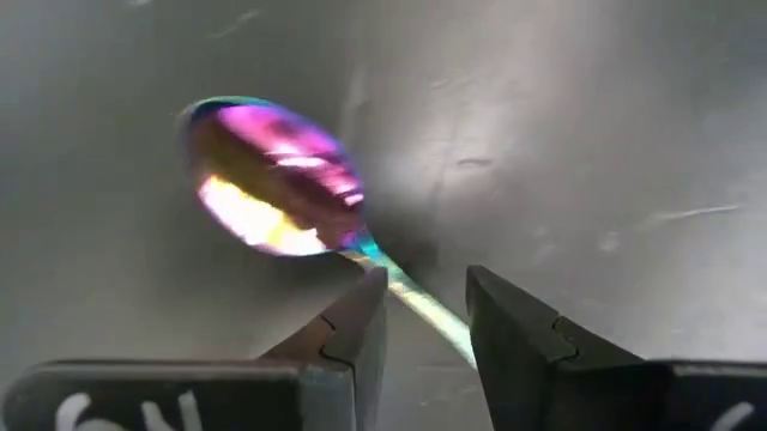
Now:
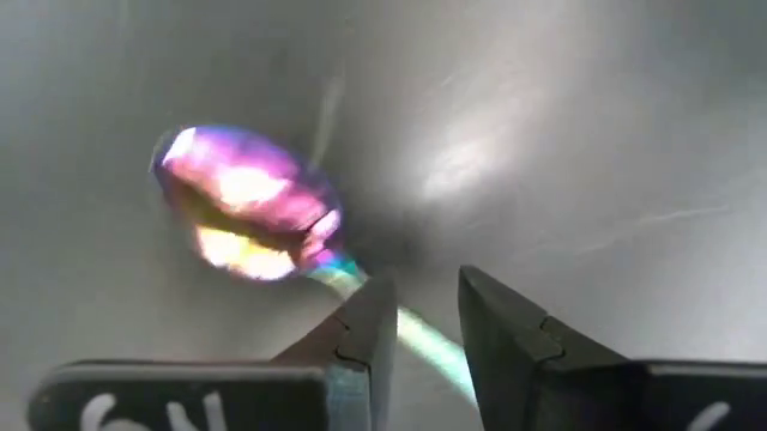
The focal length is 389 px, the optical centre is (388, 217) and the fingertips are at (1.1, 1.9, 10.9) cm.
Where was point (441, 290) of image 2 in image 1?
[452, 289]
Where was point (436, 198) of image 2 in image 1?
[446, 198]
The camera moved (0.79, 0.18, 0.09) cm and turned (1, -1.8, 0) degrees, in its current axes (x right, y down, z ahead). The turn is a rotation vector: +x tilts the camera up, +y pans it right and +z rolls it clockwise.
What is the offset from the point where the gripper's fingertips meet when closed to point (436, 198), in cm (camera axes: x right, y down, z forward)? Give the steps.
Same point in image 1: (446, 198)
Lens distortion: small
With the camera's turn undone = (446, 198) rotated by (-1, 1.8, 0) degrees = (459, 205)
Shift in x = 459 - 436 = 23 px
Pixels from centre = 459 - 388 = 71 px
Depth = (focal length * move right - pixels from centre * move ahead) / shift = (389 * 0.79 - 71 * 0.09) / 23 = (307.31 - 6.39) / 23 = 300.92 / 23 = 13.1 cm
Right of the camera = (x - centre x) * depth / focal length = (436 - 388) * 13.1 / 389 = 1.6 cm
Down from the camera = (y - centre y) * depth / focal length = (198 - 217) * 13.1 / 389 = -0.6 cm
From the fingertips = (right, down, depth) - fingertips = (1.6, -0.6, 13.1) - (1.1, 1.9, 10.9) = (0.5, -2.5, 2.2) cm
Would closing now pinch that exact spot? no
